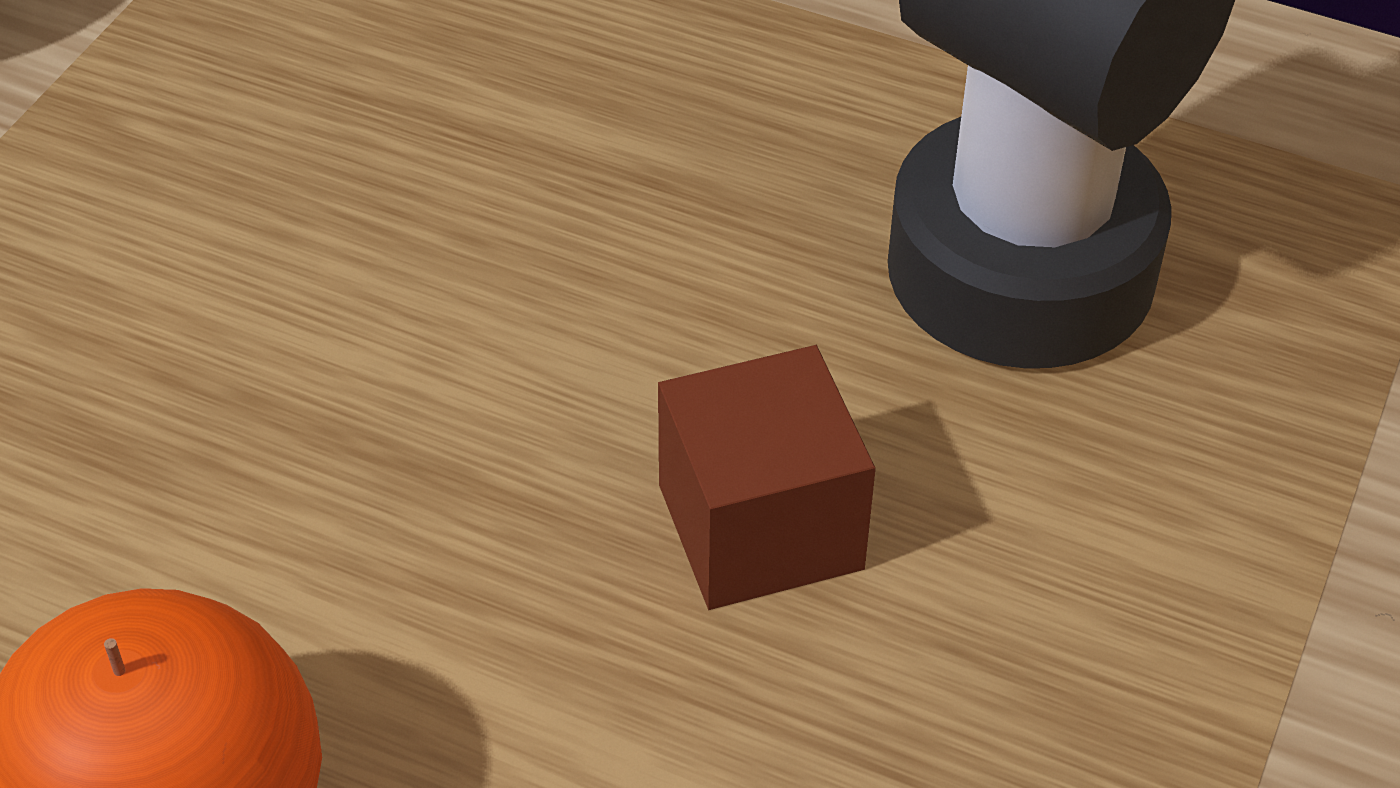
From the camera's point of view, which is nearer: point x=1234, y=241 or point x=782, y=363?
point x=782, y=363
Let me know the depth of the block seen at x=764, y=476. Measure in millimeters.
538 millimetres
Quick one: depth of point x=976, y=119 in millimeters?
581 millimetres
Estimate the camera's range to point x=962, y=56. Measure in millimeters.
563 millimetres
